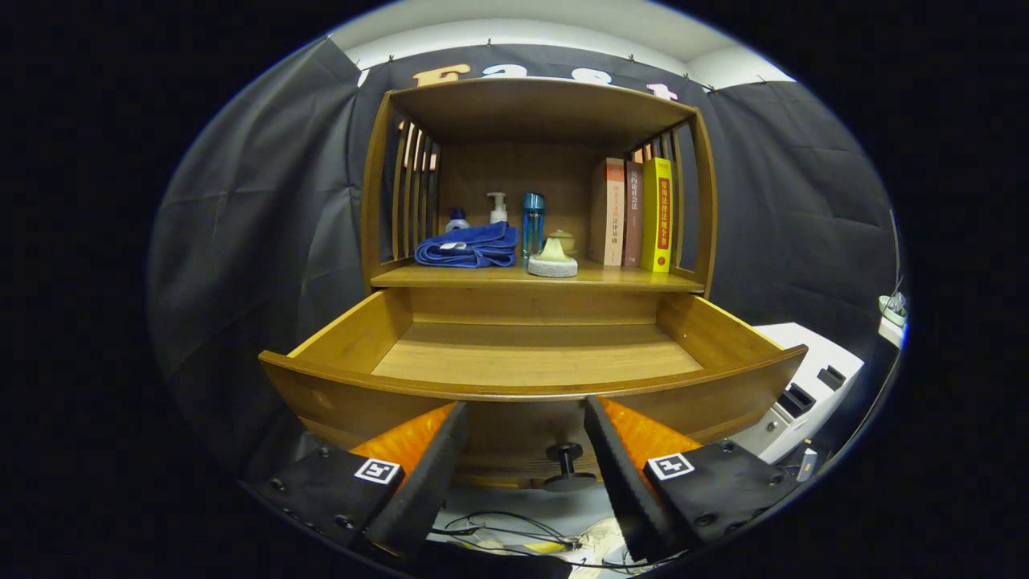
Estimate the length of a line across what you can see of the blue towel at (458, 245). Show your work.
Real size ≈ 18.9 cm
Endpoints: (417, 247), (516, 244)
Size in pixels = √((516 − 417)² + (247 − 244)²) = 99 px
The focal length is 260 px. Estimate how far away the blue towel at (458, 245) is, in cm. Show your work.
Distance = focal length × real size ÷ size in pixels = 260 × 18.9 ÷ 99 = 49.6 cm
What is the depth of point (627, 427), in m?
0.10
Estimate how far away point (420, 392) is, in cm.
14.0
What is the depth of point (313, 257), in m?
0.73
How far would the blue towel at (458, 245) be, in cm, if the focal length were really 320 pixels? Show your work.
Distance = focal length × real size ÷ size in pixels = 320 × 18.9 ÷ 99 = 61.1 cm
